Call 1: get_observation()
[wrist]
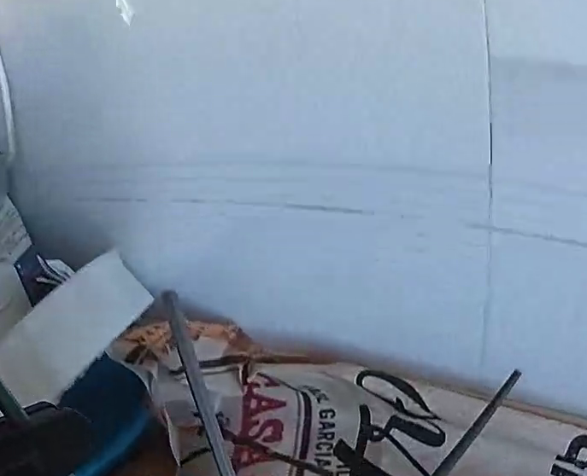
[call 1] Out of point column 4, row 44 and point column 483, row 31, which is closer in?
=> point column 483, row 31
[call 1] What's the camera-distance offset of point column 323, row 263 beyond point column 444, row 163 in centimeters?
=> 7.4 centimeters
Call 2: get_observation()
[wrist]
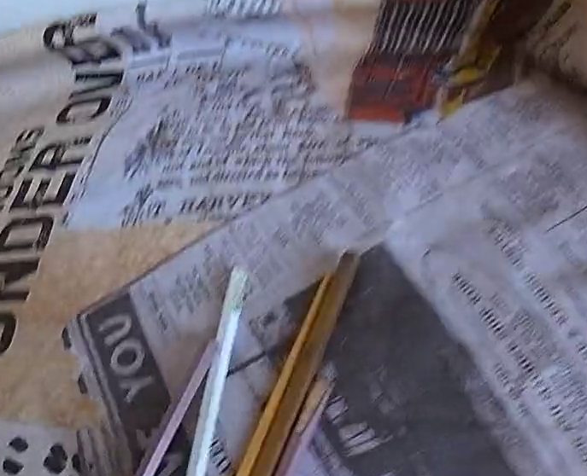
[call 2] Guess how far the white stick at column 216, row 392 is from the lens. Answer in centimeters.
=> 20.0 centimeters
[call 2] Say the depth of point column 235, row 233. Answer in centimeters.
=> 25.2 centimeters
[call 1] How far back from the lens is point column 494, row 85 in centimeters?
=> 23.5 centimeters
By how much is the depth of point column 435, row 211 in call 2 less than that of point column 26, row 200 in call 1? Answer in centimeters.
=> 21.0 centimeters
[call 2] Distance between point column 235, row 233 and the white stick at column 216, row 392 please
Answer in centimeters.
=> 8.2 centimeters
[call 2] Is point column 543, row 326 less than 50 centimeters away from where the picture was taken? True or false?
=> true
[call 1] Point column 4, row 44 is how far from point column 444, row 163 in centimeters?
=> 33.8 centimeters
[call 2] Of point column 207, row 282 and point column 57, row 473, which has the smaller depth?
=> point column 57, row 473
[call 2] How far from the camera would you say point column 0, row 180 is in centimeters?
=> 31.6 centimeters
